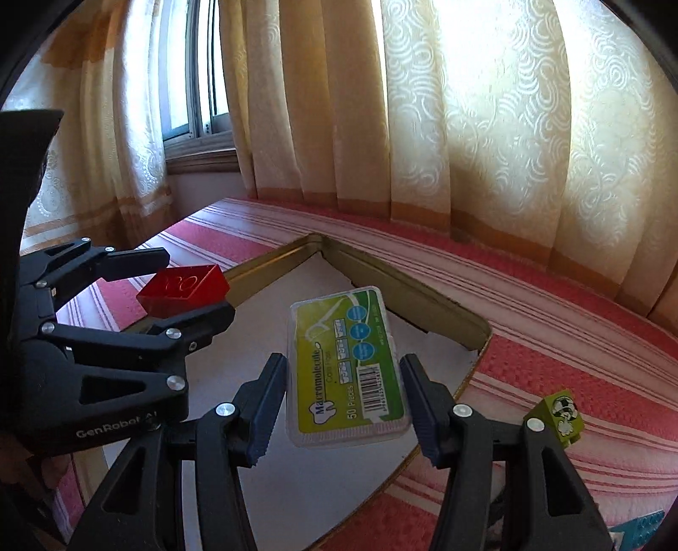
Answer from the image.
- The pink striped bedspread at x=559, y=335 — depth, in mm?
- 207 millimetres.
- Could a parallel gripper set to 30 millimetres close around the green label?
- No.
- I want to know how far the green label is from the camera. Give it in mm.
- Somewhere near 102 millimetres.
